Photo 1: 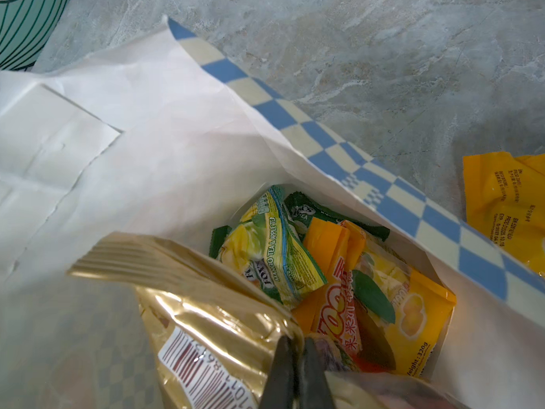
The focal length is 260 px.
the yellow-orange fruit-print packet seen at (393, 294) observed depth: 22 centimeters.
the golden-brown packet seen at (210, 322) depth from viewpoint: 10 centimeters.
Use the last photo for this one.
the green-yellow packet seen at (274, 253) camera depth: 22 centimeters.
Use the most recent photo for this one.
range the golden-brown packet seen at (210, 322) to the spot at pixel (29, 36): 67 centimeters.
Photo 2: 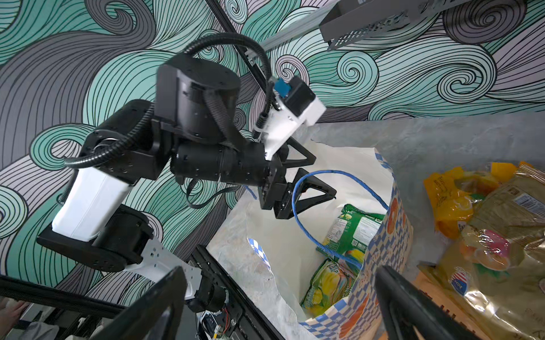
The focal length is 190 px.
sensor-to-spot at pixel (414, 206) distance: 47 centimeters.
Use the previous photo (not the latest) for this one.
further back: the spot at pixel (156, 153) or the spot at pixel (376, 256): The spot at pixel (376, 256).
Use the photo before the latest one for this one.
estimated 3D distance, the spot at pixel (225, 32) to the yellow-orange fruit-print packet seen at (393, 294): 40 centimeters.
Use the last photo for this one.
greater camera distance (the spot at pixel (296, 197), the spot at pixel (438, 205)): The spot at pixel (438, 205).
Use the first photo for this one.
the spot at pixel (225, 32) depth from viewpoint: 41 centimeters.
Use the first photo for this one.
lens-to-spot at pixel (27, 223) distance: 14 centimeters.
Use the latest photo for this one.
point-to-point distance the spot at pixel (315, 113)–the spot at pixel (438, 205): 37 centimeters.
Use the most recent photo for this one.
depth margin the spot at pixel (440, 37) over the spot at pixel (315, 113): 26 centimeters.
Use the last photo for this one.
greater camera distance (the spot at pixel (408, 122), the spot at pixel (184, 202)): The spot at pixel (184, 202).
